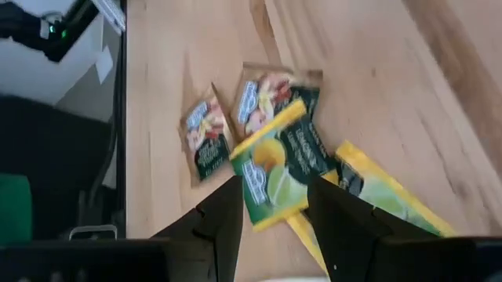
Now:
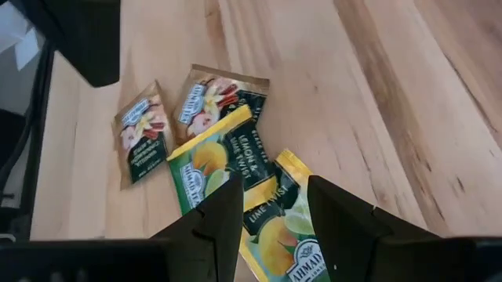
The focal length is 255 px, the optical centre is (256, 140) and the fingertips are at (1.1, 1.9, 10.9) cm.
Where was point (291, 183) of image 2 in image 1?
[353, 174]
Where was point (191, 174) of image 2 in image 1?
[252, 171]
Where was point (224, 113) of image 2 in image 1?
[278, 108]
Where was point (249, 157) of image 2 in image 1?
[307, 151]
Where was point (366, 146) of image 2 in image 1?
[438, 131]
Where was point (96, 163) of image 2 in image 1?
[169, 164]
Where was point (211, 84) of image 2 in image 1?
[263, 81]
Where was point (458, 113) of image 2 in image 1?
out of view
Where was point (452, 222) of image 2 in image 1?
out of view
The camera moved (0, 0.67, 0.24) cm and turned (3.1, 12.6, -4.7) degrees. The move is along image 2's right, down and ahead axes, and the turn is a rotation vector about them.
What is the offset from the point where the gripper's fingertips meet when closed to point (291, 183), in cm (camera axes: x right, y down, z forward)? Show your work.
Match in image 1: (353, 174)
Lens distortion: small
Corrected for the turn = (353, 174) rotated by (-3.1, -12.6, 4.7) degrees = (290, 191)
Disparity in y = 191 - 183 = 8 px, too small to triangulate
Estimated depth ≈ 15.3 cm
Right of the camera = (x - centre x) · depth / focal length = (291 - 256) · 15.3 / 255 = 2.1 cm
Down from the camera = (y - centre y) · depth / focal length = (183 - 140) · 15.3 / 255 = 2.6 cm
From the fingertips = (right, down, depth) - fingertips = (2.1, 2.6, 15.3) - (1.1, 1.9, 10.9) = (1.0, 0.7, 4.4) cm
Would the fingertips close on that exact spot? no
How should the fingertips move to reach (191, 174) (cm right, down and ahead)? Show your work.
Match in image 1: (252, 171)
Lens distortion: small
Corrected for the turn = (252, 171) rotated by (-3.1, -12.6, 4.7) degrees = (191, 183)
Disparity in y = 183 - 174 = 9 px, too small to triangulate
Estimated depth ≈ 17.8 cm
Right of the camera = (x - centre x) · depth / focal length = (191 - 256) · 17.8 / 255 = -4.5 cm
Down from the camera = (y - centre y) · depth / focal length = (174 - 140) · 17.8 / 255 = 2.4 cm
From the fingertips = (right, down, depth) - fingertips = (-4.5, 2.4, 17.8) - (1.1, 1.9, 10.9) = (-5.6, 0.5, 6.9) cm
Would the fingertips close on that exact spot? no
